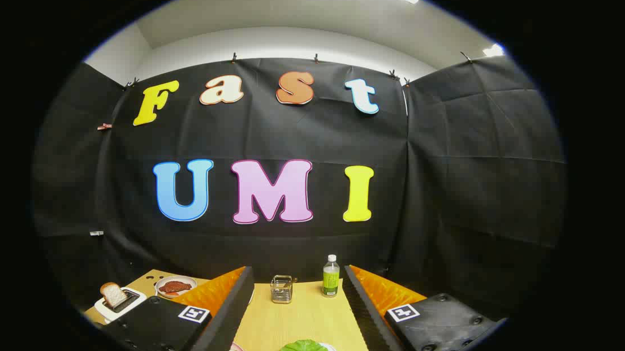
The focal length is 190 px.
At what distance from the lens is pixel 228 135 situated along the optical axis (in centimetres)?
77.5

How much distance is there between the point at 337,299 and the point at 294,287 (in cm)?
19.9

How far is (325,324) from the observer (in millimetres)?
383

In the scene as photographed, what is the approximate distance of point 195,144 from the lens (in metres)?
0.735

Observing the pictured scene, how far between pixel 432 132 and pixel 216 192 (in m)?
1.180

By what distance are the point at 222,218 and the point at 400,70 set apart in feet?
5.537

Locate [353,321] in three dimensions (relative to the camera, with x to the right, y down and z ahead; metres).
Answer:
(0.140, 0.508, 0.387)

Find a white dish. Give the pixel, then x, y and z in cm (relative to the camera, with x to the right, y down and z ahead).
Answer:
[176, 286], at (-56.3, 50.8, 46.9)

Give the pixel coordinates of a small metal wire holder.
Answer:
(281, 289)

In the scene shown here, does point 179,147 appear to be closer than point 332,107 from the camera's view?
Yes

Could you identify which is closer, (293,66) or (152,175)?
(152,175)

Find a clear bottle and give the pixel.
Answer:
[330, 276]

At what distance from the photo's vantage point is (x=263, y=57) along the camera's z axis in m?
0.853

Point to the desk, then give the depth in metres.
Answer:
(297,323), 0.390 metres

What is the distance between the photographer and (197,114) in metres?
0.753

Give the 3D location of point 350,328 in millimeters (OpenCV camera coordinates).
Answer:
(124, 505, 349)

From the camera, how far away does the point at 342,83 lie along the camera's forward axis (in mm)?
957

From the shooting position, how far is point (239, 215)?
0.740 m

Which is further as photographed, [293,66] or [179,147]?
[293,66]

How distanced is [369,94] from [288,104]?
504 millimetres

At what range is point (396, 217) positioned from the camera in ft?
3.085

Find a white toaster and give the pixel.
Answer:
(120, 302)
